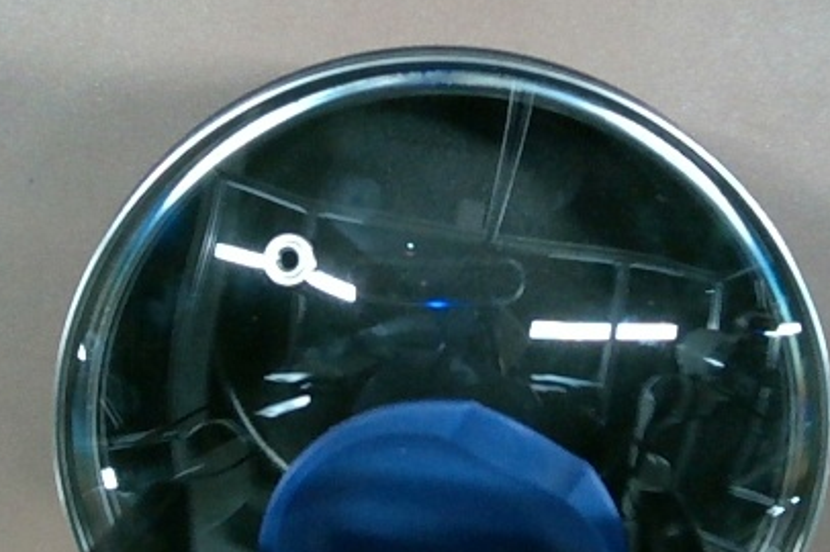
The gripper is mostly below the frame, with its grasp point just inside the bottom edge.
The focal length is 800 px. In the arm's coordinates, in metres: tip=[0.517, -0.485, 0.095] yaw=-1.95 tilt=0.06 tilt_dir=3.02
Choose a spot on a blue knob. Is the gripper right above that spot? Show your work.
Blue knob: at (442, 544)
Going straight down, the gripper lands at: (414, 537)
Gap right in the picture ≈ 0.006 m
Gap up in the picture ≈ 0.017 m
Picture right, in the arm's axes = (cos(yaw), sin(yaw)) = (cos(-1.95), sin(-1.95)) = (-0.370, -0.929)
Picture up, in the arm's axes = (-sin(yaw), cos(yaw)) = (0.929, -0.370)
Move = gap right × picture right + gap up × picture up = 0.006 × (-0.370, -0.929) + 0.017 × (0.929, -0.370) = (0.014, -0.012) m
Goal = tip + move = (0.517, -0.485) + (0.014, -0.012) = (0.531, -0.497) m
Distance to move = √(0.014² + (-0.012)²) = 0.018 m
Lined up (within 0.02 m)? 0.018 < 0.02, so yes
